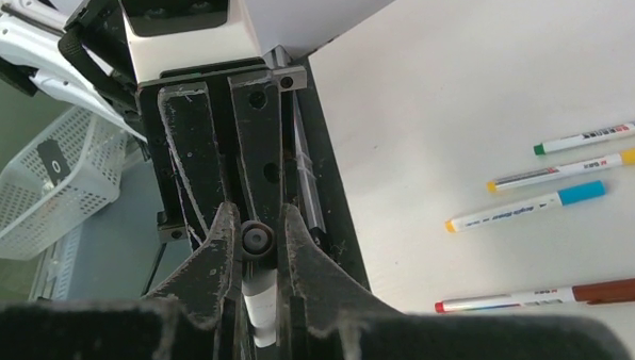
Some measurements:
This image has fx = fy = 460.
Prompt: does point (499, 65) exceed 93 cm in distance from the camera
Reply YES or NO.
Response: NO.

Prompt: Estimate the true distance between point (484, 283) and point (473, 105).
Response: Approximately 18.2 cm.

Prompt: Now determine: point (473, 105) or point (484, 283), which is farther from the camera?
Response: The farther one is point (473, 105).

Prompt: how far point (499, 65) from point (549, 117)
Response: They're about 8.6 cm apart.

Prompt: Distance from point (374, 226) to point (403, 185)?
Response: Looks like 5.0 cm.

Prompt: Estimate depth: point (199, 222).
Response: I'd estimate 20.9 cm.

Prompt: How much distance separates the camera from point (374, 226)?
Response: I'd estimate 46.9 cm.

